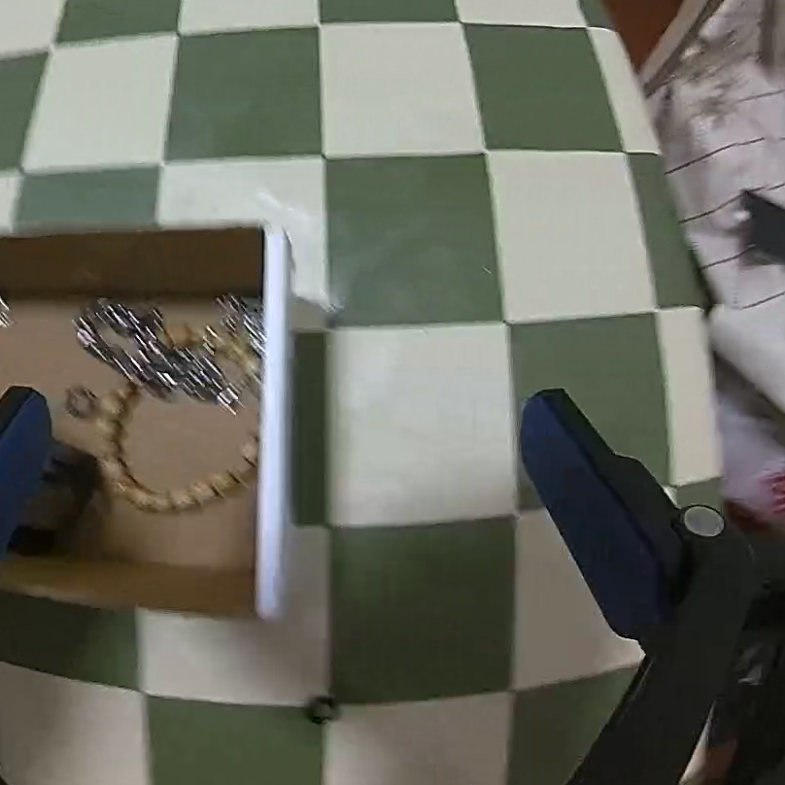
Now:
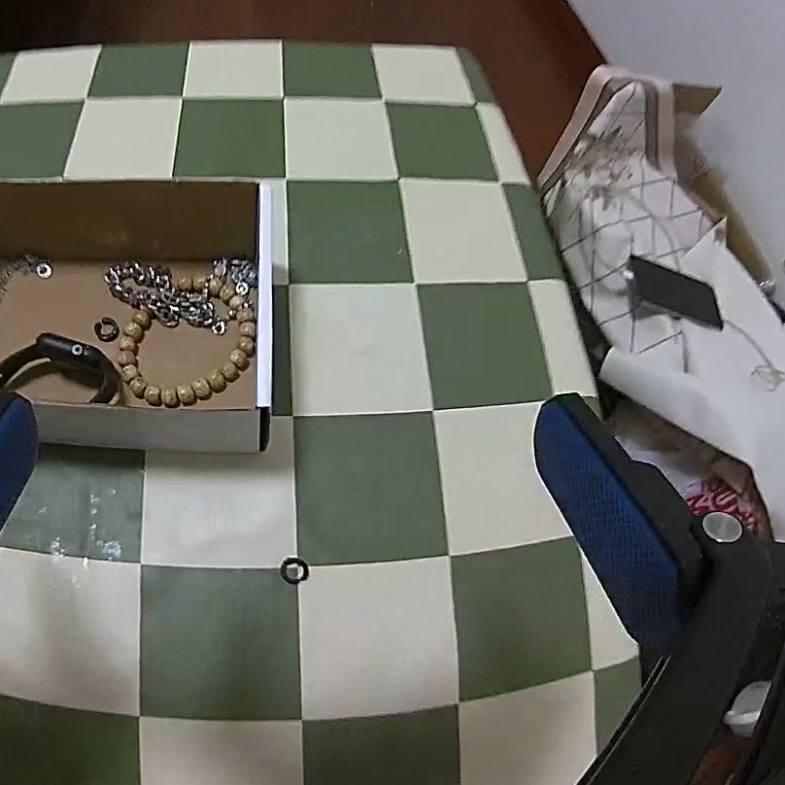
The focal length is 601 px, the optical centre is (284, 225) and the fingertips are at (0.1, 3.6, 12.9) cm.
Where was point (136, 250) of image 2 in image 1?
[117, 288]
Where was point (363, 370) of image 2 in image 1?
[429, 453]
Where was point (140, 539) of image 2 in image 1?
[138, 670]
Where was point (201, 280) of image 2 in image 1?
[203, 329]
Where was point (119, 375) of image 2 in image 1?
[96, 475]
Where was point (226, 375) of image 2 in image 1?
[236, 475]
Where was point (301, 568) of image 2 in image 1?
[329, 707]
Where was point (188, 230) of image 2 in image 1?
[180, 270]
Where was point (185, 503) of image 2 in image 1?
[193, 625]
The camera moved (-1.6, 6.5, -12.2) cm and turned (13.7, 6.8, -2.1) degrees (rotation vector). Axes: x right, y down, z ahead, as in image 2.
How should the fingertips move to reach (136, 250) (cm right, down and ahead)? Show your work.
Same point in image 1: (117, 288)
Lens distortion: small
With the camera's turn undone = (117, 288) rotated by (-13.7, -6.8, 2.1) degrees = (20, 438)
Shift in y = 438 - 250 = 188 px
Pixels from centre = 438 - 225 = 213 px
Depth = (focal length * move down - pixels from centre * move ahead) / shift = (601 * 6.5 - 213 * (-12.2)) / 188 = (3906.5 - (-2598.6)) / 188 = 6505.1 / 188 = 34.6 cm
Right of the camera ≈ -8.7 cm
Down from the camera ≈ 1.4 cm
Offset = (right, down, depth) - fingertips = (-8.7, 1.4, 34.6) - (0.1, 3.6, 12.9) = (-8.8, -2.2, 21.7) cm
Between the fingers? no
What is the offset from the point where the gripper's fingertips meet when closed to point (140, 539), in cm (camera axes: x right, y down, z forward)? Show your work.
Same point in image 1: (138, 670)
Lens distortion: too large to triangulate
Depth by eye ≈ 26.0 cm
Right of the camera ≈ -7.1 cm
Down from the camera ≈ 15.4 cm
Offset = (right, down, depth) - fingertips = (-7.1, 15.4, 26.0) - (0.1, 3.6, 12.9) = (-7.2, 11.8, 13.1) cm
Between the fingers? no
